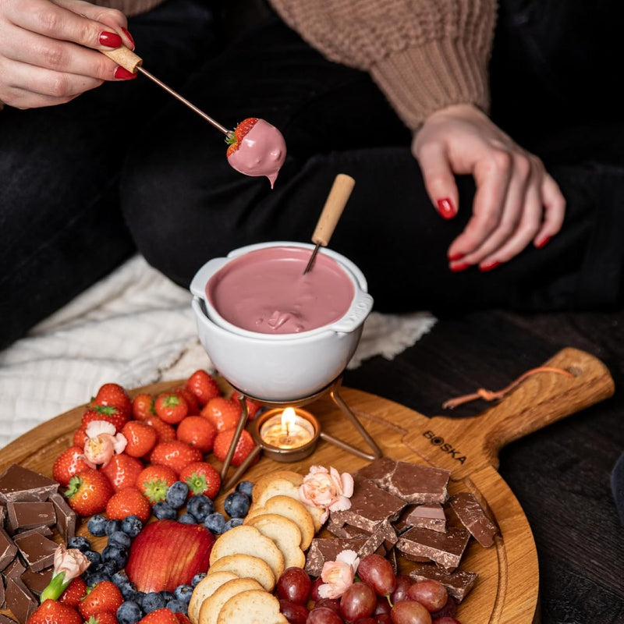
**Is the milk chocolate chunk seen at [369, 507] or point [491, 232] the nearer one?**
The milk chocolate chunk seen at [369, 507]

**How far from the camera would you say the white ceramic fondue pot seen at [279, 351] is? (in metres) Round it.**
0.77 m

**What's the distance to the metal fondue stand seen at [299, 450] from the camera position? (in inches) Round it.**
34 in

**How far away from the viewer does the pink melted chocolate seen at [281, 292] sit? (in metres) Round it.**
0.83 m

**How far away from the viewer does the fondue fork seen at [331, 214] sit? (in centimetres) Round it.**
83 cm

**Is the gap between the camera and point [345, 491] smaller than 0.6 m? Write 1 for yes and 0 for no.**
0

